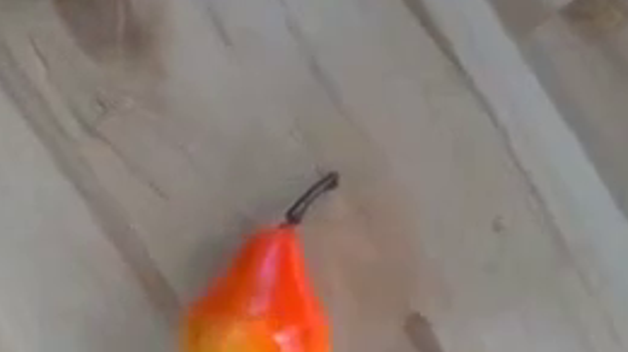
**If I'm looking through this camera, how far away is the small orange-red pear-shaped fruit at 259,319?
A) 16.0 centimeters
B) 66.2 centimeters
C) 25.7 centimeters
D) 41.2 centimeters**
A)

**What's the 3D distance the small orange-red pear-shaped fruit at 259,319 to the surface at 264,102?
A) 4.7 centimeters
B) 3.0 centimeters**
A)

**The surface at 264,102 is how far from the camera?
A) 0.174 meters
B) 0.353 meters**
A)

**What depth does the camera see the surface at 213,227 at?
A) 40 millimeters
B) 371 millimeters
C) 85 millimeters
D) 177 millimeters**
D)

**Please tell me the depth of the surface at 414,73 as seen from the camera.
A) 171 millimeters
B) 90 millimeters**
A)

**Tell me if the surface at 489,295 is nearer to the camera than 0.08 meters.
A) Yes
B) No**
B)

